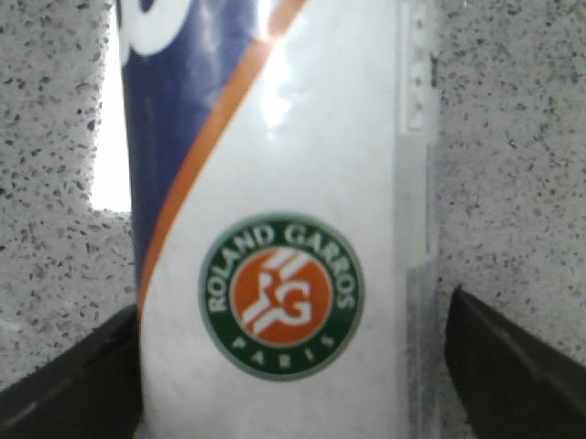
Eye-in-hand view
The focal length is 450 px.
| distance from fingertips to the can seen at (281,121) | 6.3 cm |
